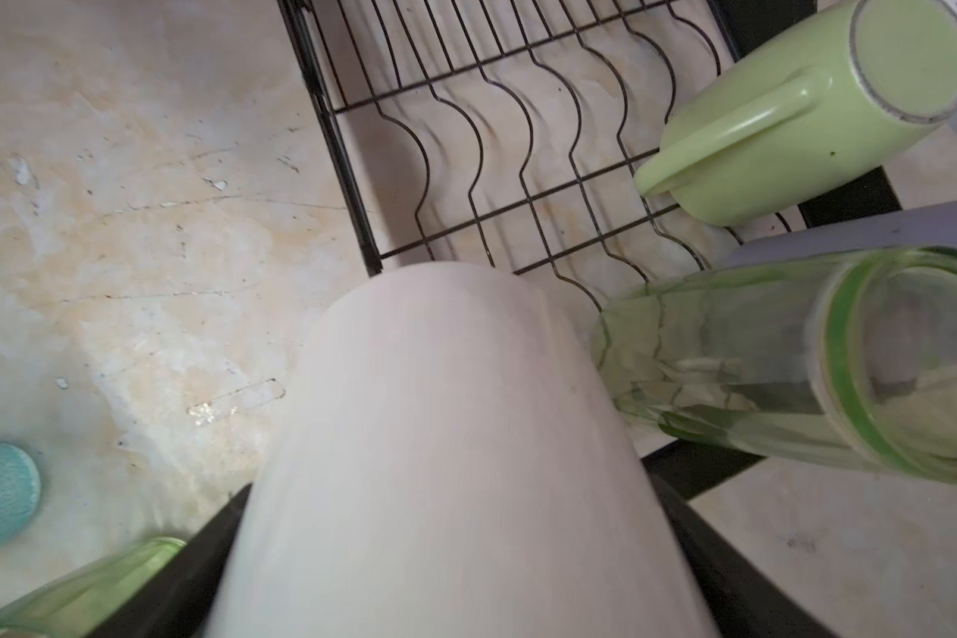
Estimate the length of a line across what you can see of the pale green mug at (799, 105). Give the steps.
Actual span: about 7.6 cm
Opposite edges: (763, 44), (846, 183)
Span in pixels = sqrt((846 - 763)^2 + (183 - 44)^2) = 162 px
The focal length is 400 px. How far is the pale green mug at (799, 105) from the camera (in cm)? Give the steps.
Distance = focal length * actual span / span in pixels = 400 * 7.6 / 162 = 18.8 cm
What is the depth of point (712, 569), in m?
0.061
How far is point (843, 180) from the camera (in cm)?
19.8
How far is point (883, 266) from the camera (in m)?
0.119
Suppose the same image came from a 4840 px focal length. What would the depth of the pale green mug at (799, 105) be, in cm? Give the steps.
Distance = focal length * actual span / span in pixels = 4840 * 7.6 / 162 = 227.1 cm
